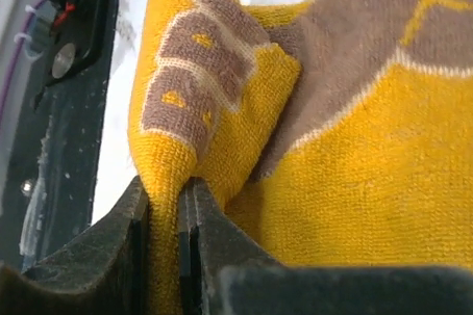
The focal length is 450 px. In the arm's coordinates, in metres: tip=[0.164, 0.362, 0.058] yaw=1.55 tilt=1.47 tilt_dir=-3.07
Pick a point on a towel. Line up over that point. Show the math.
Towel: pixel (394, 114)
Spot straight below the gripper: (228, 208)
Offset right in the picture ≈ 0.066 m
Offset up in the picture ≈ 0.012 m
Picture right, in the arm's axes = (cos(yaw), sin(yaw)) = (cos(1.55), sin(1.55)) = (0.021, 1.000)
Picture up, in the arm's axes = (-sin(yaw), cos(yaw)) = (-1.000, 0.021)
Move = offset right × picture right + offset up × picture up = 0.066 × (0.021, 1.000) + 0.012 × (-1.000, 0.021) = (-0.011, 0.066) m
New position = tip + move = (0.164, 0.362) + (-0.011, 0.066) = (0.153, 0.428) m
Distance to move = √((-0.011)² + 0.066²) = 0.067 m
Lined up already (within 0.02 m)? 0.067 ≥ 0.02, so no
